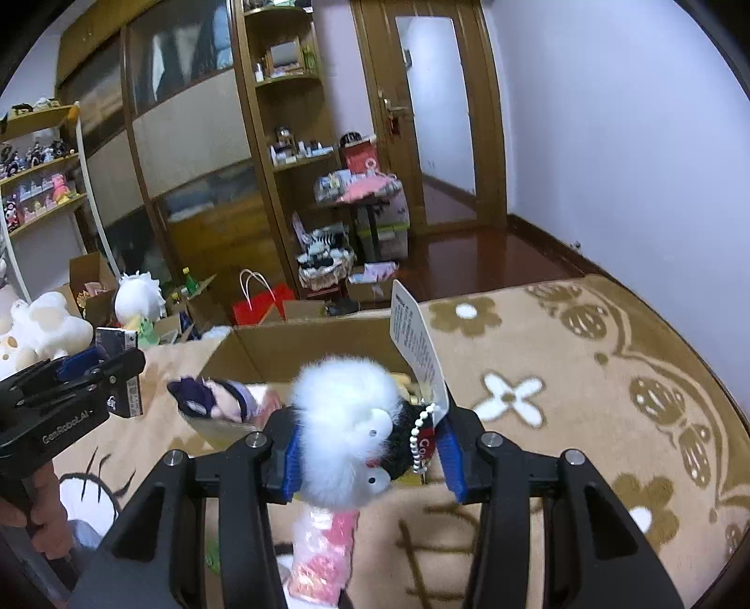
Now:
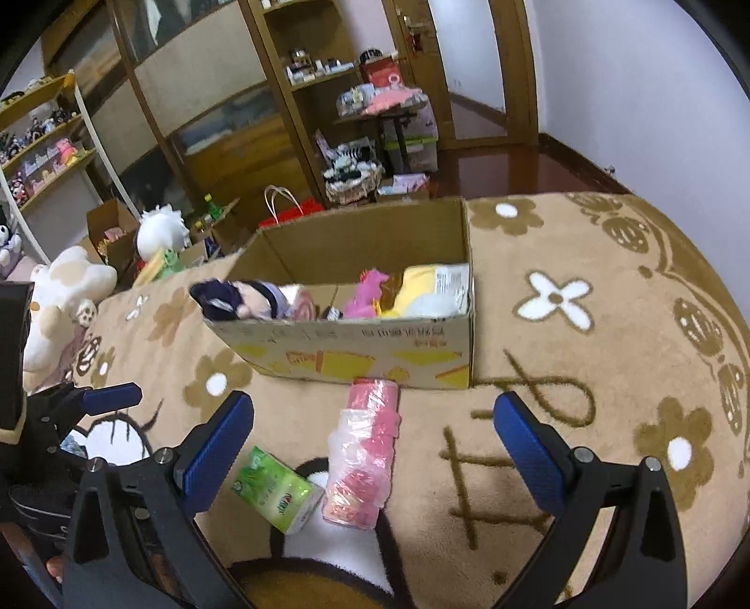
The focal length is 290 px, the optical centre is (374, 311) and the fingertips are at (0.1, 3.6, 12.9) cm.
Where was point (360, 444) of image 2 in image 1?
[321, 534]
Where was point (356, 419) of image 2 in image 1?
[318, 512]
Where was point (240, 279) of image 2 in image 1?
[213, 378]
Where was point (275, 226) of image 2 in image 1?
[247, 323]
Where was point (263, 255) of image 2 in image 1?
[235, 352]
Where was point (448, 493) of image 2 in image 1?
[404, 576]
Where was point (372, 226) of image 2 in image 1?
[338, 334]
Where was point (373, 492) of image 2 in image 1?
[334, 574]
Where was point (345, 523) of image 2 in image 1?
[309, 600]
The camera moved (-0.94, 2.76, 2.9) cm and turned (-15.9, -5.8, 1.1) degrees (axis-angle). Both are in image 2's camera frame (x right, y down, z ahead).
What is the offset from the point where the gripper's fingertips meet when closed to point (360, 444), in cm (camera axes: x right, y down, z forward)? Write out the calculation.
Match in image 1: (321, 534)
Lens distortion: too large to triangulate
Depth by eye ≈ 22.1 cm
Right of the camera ≈ -1.1 cm
Down from the camera ≈ 11.0 cm
Offset = (right, down, depth) − fingertips = (-1.1, 11.0, 22.1) − (0.1, 3.6, 12.9) = (-1.2, 7.4, 9.2) cm
If I closed now, would that point be between the fingertips? no
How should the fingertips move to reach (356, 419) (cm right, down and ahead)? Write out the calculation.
Match in image 1: (318, 512)
Lens distortion: too large to triangulate
Depth by eye ≈ 23.5 cm
Right of the camera ≈ -1.5 cm
Down from the camera ≈ 9.2 cm
Offset = (right, down, depth) − fingertips = (-1.5, 9.2, 23.5) − (0.1, 3.6, 12.9) = (-1.6, 5.6, 10.6) cm
If I closed now, would that point be between the fingertips? no
